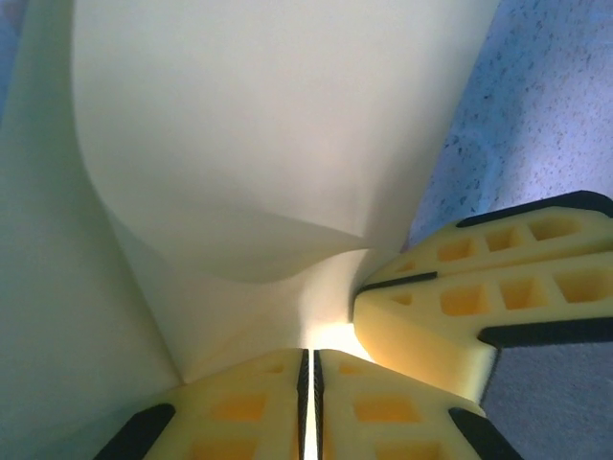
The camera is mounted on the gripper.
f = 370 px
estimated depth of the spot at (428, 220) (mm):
118
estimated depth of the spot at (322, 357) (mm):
83
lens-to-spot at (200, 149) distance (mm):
58
